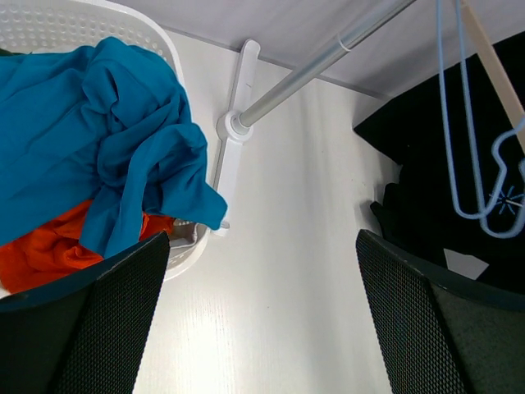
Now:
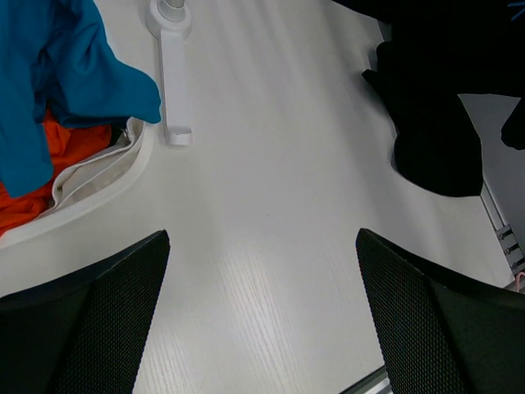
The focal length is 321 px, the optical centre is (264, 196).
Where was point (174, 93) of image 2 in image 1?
[224, 191]
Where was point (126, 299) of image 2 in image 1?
on the gripper
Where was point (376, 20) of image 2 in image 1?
[390, 159]
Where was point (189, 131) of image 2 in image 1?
[228, 227]
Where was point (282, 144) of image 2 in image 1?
[294, 250]
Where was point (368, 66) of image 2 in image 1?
[376, 199]
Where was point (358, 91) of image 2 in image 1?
[364, 217]
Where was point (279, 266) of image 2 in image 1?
[266, 356]
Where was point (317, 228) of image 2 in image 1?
[304, 329]
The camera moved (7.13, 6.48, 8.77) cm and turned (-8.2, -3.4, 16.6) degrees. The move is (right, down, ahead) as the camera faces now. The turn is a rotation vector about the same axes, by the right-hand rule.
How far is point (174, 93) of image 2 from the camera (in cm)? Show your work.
Same point in image 1: (224, 191)
Lens distortion: small
With the camera's turn undone = (224, 191) rotated by (8.2, 3.4, -16.6) degrees = (236, 154)
Shift in x = 236 - 174 = 62 px
Pixels from centre = 236 - 264 = -28 px
Depth = (focal length * move right - pixels from centre * move ahead) / shift = (321 * 7.13 - (-28) * 8.77) / 62 = (2288.73 - (-245.56)) / 62 = 2534.29 / 62 = 40.9 cm
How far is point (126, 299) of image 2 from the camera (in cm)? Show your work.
Same point in image 1: it moves with the camera, so can't triangulate
Depth by eye ≈ 10.5 cm
